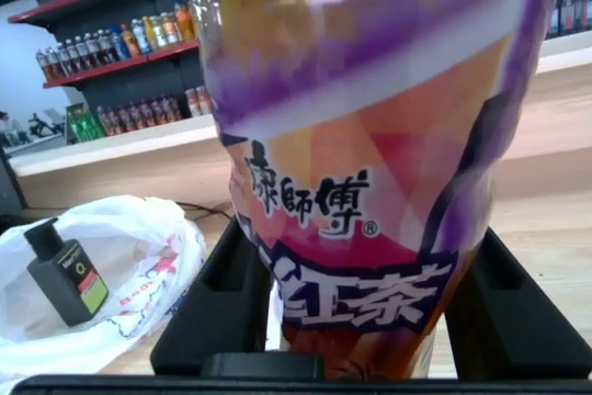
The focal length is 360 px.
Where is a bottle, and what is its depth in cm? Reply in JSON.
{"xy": [61, 270], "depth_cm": 45.3}
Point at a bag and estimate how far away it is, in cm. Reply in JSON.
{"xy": [145, 247], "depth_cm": 59.4}
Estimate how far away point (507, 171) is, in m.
0.550
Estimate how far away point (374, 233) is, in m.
0.066
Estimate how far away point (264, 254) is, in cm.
7.6
